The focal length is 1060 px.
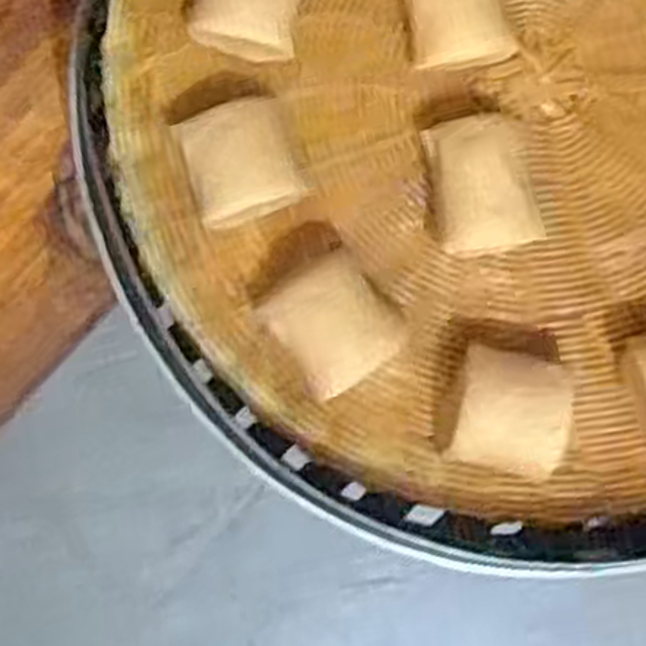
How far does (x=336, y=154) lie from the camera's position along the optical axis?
53.8cm

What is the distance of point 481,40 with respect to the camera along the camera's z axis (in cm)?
51.7

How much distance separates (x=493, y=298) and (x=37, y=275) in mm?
247

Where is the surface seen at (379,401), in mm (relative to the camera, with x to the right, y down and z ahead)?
(27, 37, 534)

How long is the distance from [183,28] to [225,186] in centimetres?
9.2

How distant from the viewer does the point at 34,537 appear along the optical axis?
3.916ft

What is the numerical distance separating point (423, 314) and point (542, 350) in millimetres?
62

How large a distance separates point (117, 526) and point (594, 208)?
2.690 ft

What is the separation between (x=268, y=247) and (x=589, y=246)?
165 millimetres

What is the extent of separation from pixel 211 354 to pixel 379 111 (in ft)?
0.49

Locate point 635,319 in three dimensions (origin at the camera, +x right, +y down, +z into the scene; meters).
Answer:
(0.156, -0.004, 0.550)

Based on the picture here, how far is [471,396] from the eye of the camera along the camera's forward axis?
519mm

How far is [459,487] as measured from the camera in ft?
1.76

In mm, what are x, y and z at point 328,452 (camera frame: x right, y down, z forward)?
(2, 61, 530)

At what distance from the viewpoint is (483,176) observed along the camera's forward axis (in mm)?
515

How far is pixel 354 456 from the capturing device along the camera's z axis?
532 millimetres

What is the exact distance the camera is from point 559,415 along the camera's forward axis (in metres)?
0.51

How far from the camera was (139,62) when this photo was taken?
521 millimetres
